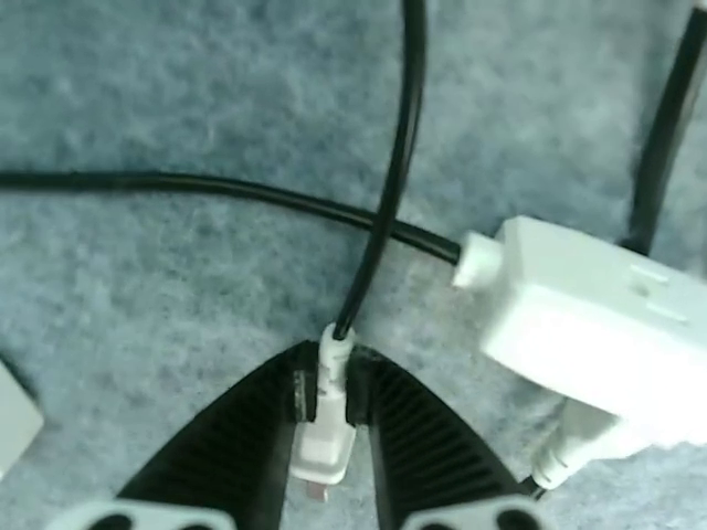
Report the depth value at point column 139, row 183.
about 9.4 cm
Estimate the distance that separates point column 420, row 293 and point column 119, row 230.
about 6.4 cm
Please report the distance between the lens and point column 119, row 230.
about 10.2 cm
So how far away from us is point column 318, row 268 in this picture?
about 10.6 cm
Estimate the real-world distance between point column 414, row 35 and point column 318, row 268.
about 5.0 cm
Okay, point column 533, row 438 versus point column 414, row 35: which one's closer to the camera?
point column 414, row 35
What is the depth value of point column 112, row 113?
about 8.7 cm
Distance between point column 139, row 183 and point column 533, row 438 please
about 11.8 cm
